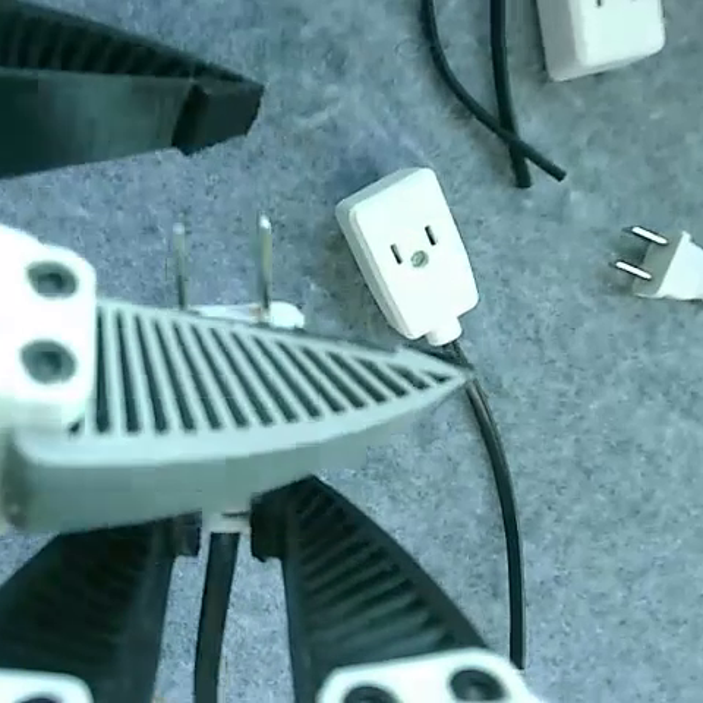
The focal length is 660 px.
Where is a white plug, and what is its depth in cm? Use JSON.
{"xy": [397, 223], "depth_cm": 19.7}
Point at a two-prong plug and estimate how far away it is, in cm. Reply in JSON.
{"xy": [677, 270], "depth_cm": 21.8}
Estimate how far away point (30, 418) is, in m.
0.062
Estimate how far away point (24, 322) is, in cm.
6.3
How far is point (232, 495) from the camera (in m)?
0.077
